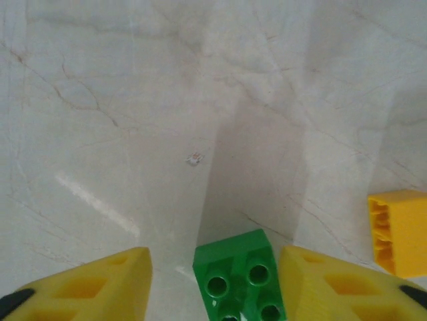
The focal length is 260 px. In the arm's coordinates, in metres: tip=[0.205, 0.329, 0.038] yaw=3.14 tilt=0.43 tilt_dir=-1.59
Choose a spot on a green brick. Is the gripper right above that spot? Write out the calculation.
Green brick: pixel (237, 281)
Going straight down, the gripper lands at: (214, 248)
Error right in the image ≈ 0.008 m
Error up in the image ≈ -0.011 m
Image right, in the arm's axes = (cos(yaw), sin(yaw)) = (cos(3.14), sin(3.14)) = (-1.000, 0.002)
Image up, in the arm's axes = (-sin(yaw), cos(yaw)) = (-0.002, -1.000)
Move = error right * image right + error up * image up = 0.008 * (-1.000, 0.002) + (-0.011) * (-0.002, -1.000) = (-0.008, 0.011) m
Goal = tip + move = (0.205, 0.329) + (-0.008, 0.011) = (0.197, 0.340) m
Distance to move = sqrt((-0.008)^2 + 0.011^2) = 0.014 m
Lined up (within 0.02 m)? 0.014 < 0.02, so yes
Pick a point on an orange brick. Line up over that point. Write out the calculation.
Orange brick: pixel (398, 231)
Going straight down, the gripper lands at: (214, 248)
Error right in the image ≈ 0.072 m
Error up in the image ≈ 0.007 m
Image right, in the arm's axes = (cos(yaw), sin(yaw)) = (cos(3.14), sin(3.14)) = (-1.000, 0.002)
Image up, in the arm's axes = (-sin(yaw), cos(yaw)) = (-0.002, -1.000)
Move = error right * image right + error up * image up = 0.072 * (-1.000, 0.002) + 0.007 * (-0.002, -1.000) = (-0.072, -0.007) m
Goal = tip + move = (0.205, 0.329) + (-0.072, -0.007) = (0.133, 0.322) m
Distance to move = sqrt((-0.072)^2 + (-0.007)^2) = 0.072 m
Lined up to begin with (within 0.02 m)? 0.072 >= 0.02, so no
